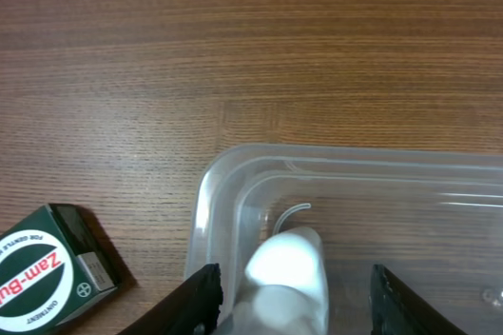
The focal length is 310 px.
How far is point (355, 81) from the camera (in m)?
0.215
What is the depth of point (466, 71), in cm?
21.4
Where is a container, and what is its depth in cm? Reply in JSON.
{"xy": [477, 224], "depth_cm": 19.7}
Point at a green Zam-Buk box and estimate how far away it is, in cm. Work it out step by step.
Position in the image: (54, 274)
Endpoints: (6, 231), (67, 320)
Apparent span = √((67 - 6)² + (320 - 231)²) = 108 px
Actual span ≈ 6.4 cm
Depth = focal length · actual span / apparent span = 310 · 6.4 / 108 = 18.4 cm
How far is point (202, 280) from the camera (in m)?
0.080
